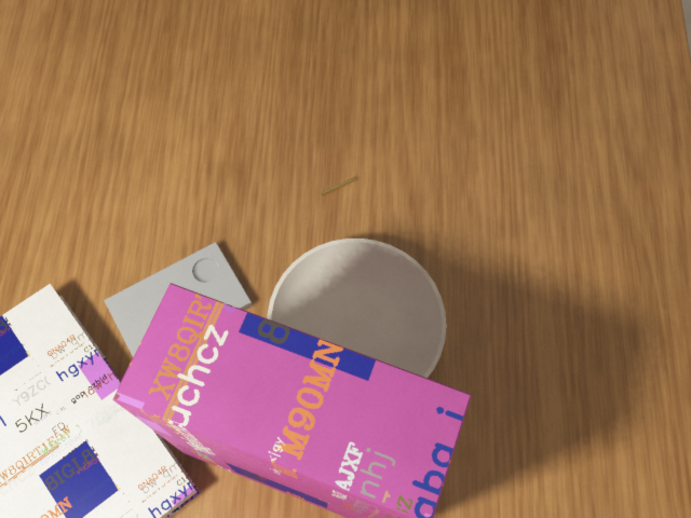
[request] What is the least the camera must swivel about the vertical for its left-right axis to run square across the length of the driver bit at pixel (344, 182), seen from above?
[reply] Approximately 57°
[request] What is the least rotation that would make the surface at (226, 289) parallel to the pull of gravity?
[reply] Approximately 90°
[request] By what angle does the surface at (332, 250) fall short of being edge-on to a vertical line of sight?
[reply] Approximately 34°
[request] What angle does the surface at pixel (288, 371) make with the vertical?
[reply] Approximately 90°
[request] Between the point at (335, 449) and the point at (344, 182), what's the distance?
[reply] Approximately 301 mm
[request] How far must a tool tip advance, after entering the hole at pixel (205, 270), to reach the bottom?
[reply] Approximately 4 mm
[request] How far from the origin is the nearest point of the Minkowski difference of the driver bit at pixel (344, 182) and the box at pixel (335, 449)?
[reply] Approximately 160 mm
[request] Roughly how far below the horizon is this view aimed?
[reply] Approximately 68°
